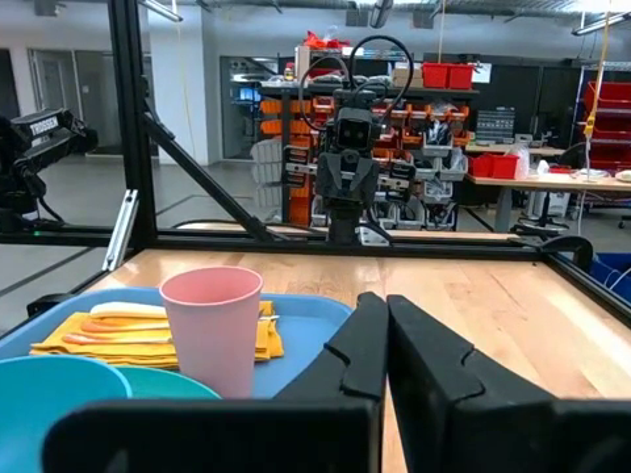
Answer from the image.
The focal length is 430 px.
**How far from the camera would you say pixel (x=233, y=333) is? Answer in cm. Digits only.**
35

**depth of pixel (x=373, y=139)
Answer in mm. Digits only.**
607

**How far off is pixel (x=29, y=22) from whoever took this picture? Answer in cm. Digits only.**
486

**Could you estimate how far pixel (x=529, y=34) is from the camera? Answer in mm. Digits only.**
4378

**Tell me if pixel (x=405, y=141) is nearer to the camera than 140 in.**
yes

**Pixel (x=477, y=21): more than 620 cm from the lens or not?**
no

